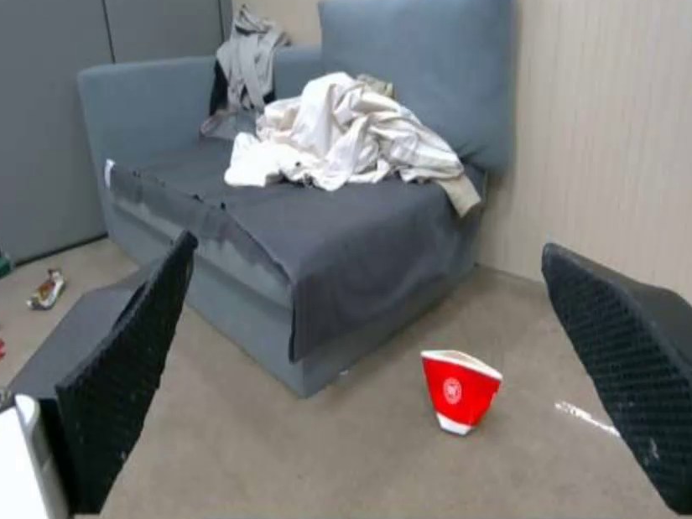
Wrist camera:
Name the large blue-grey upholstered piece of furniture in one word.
Sofa
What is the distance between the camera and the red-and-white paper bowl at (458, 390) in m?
0.775
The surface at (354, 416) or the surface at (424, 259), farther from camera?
surface at (424, 259)
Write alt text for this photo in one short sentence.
A gripper's black fingers frame a blue-grey sofa piled with clothes and a crumpled red cup on the floor.
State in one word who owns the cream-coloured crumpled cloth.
Unknown
